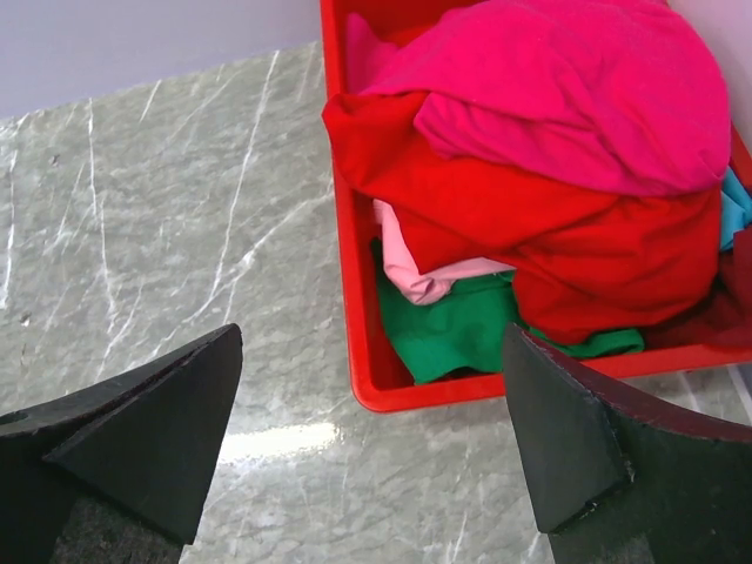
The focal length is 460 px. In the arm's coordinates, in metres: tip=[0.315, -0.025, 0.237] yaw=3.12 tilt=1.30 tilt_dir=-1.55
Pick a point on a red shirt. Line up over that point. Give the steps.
Red shirt: at (529, 223)
Spot straight below the gripper: (421, 408)
Error right in the image ≈ 0.077 m
Error up in the image ≈ 0.114 m
Image right, in the arm's axes = (cos(yaw), sin(yaw)) = (cos(3.12), sin(3.12)) = (-1.000, 0.022)
Image up, in the arm's axes = (-sin(yaw), cos(yaw)) = (-0.022, -1.000)
Move = error right × image right + error up × image up = 0.077 × (-1.000, 0.022) + 0.114 × (-0.022, -1.000) = (-0.080, -0.112) m
Goal = tip + move = (0.315, -0.025) + (-0.080, -0.112) = (0.235, -0.137) m
Distance to move = √((-0.080)² + (-0.112)²) = 0.138 m
Lined up before the move (within 0.02 m)? 0.138 ≥ 0.02, so no
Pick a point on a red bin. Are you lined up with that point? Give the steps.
Red bin: at (343, 235)
Spot straight below the gripper: (421, 408)
Error right in the image ≈ -0.054 m
Error up in the image ≈ 0.125 m
Image right, in the arm's axes = (cos(yaw), sin(yaw)) = (cos(3.12), sin(3.12)) = (-1.000, 0.022)
Image up, in the arm's axes = (-sin(yaw), cos(yaw)) = (-0.022, -1.000)
Move = error right × image right + error up × image up = -0.054 × (-1.000, 0.022) + 0.125 × (-0.022, -1.000) = (0.051, -0.126) m
Goal = tip + move = (0.315, -0.025) + (0.051, -0.126) = (0.366, -0.151) m
Distance to move = √(0.051² + (-0.126)²) = 0.136 m
Lined up (within 0.02 m)? 0.136 ≥ 0.02, so no
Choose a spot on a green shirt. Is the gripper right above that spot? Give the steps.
Green shirt: at (452, 329)
Spot straight below the gripper: (421, 408)
Error right in the image ≈ 0.021 m
Error up in the image ≈ 0.064 m
Image right, in the arm's axes = (cos(yaw), sin(yaw)) = (cos(3.12), sin(3.12)) = (-1.000, 0.022)
Image up, in the arm's axes = (-sin(yaw), cos(yaw)) = (-0.022, -1.000)
Move = error right × image right + error up × image up = 0.021 × (-1.000, 0.022) + 0.064 × (-0.022, -1.000) = (-0.022, -0.064) m
Goal = tip + move = (0.315, -0.025) + (-0.022, -0.064) = (0.293, -0.089) m
Distance to move = √((-0.022)² + (-0.064)²) = 0.068 m
Lined up (within 0.02 m)? 0.068 ≥ 0.02, so no
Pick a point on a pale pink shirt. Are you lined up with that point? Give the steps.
Pale pink shirt: at (411, 264)
Spot straight below the gripper: (421, 408)
Error right in the image ≈ -0.005 m
Error up in the image ≈ 0.105 m
Image right, in the arm's axes = (cos(yaw), sin(yaw)) = (cos(3.12), sin(3.12)) = (-1.000, 0.022)
Image up, in the arm's axes = (-sin(yaw), cos(yaw)) = (-0.022, -1.000)
Move = error right × image right + error up × image up = -0.005 × (-1.000, 0.022) + 0.105 × (-0.022, -1.000) = (0.003, -0.105) m
Goal = tip + move = (0.315, -0.025) + (0.003, -0.105) = (0.318, -0.130) m
Distance to move = √(0.003² + (-0.105)²) = 0.105 m
Lined up (within 0.02 m)? 0.105 ≥ 0.02, so no
